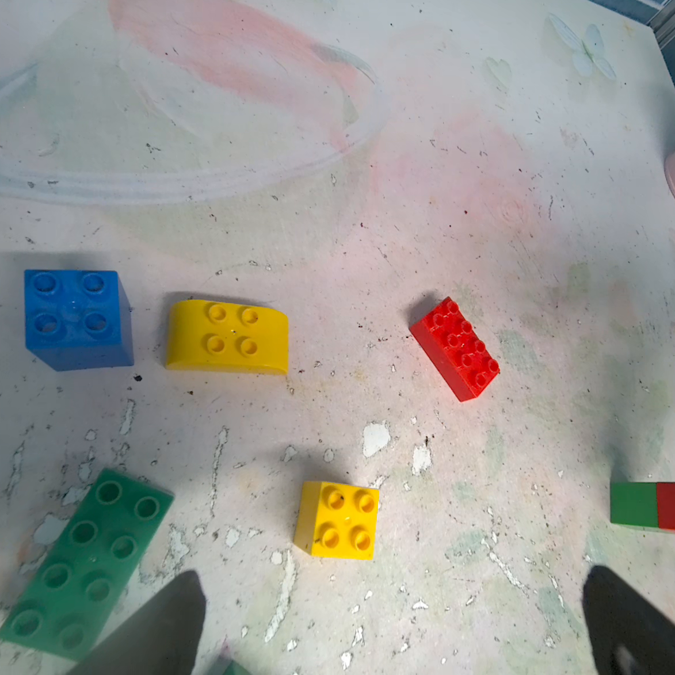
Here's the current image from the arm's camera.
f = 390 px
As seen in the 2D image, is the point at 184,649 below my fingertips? yes
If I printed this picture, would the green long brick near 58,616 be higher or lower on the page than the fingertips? lower
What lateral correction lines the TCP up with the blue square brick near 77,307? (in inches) 5 inches to the left
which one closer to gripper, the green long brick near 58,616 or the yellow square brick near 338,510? the yellow square brick
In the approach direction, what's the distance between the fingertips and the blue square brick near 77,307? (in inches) 4 inches
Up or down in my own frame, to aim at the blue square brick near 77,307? up
